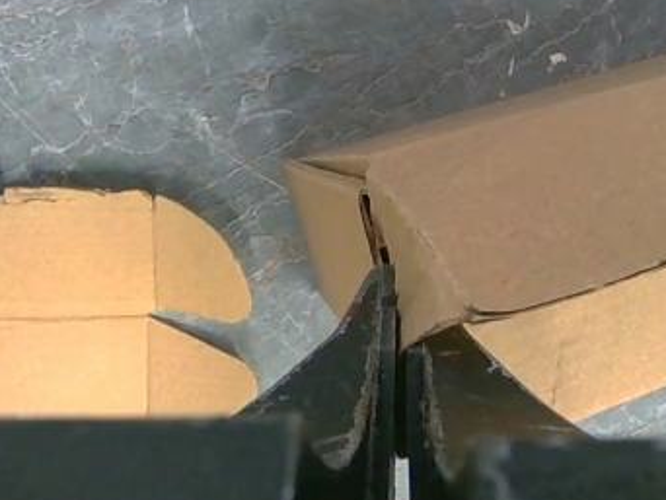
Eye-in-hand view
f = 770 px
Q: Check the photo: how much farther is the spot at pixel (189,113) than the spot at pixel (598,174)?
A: About 168 mm.
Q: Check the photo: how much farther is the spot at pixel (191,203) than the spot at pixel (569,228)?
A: About 187 mm.
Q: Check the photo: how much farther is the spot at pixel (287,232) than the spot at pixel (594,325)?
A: About 167 mm.
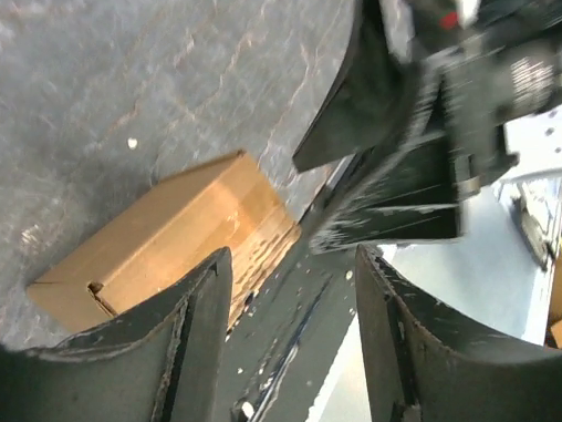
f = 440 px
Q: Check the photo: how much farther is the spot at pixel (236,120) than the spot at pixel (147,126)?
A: About 56 mm.
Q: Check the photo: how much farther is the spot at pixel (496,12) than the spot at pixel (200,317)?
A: About 89 mm.
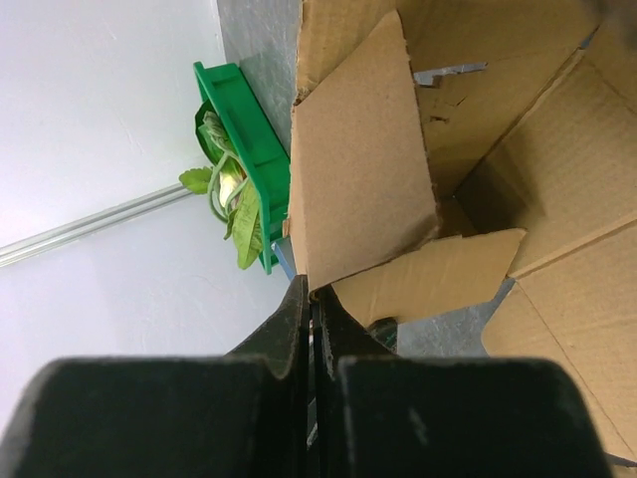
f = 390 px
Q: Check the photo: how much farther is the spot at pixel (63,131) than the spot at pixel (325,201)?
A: About 548 mm.
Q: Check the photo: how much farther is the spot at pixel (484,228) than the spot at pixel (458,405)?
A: About 185 mm.
